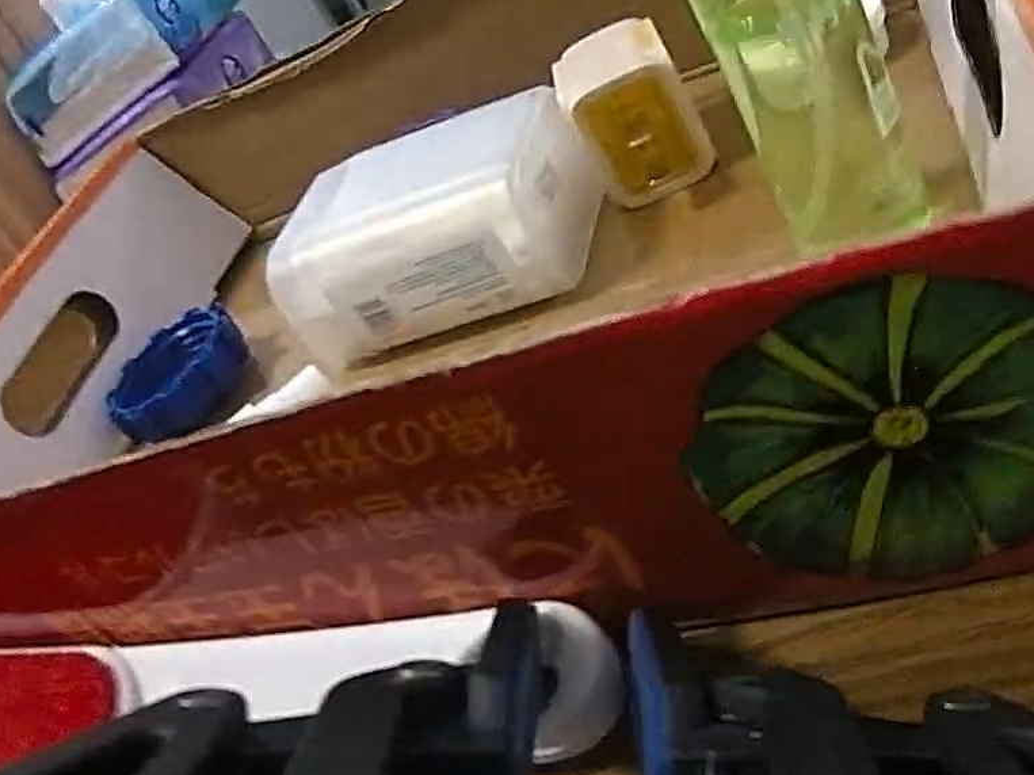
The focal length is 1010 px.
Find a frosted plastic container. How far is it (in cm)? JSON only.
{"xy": [469, 217], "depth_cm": 24.7}
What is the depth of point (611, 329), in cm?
12.7
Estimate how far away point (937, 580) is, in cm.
15.0
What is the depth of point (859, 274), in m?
0.114
